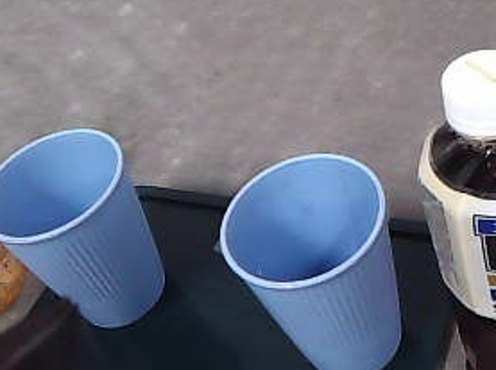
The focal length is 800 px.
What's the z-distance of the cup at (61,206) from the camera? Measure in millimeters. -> 489 mm
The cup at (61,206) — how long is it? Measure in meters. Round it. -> 0.12 m
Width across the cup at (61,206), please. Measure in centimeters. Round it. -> 7 cm
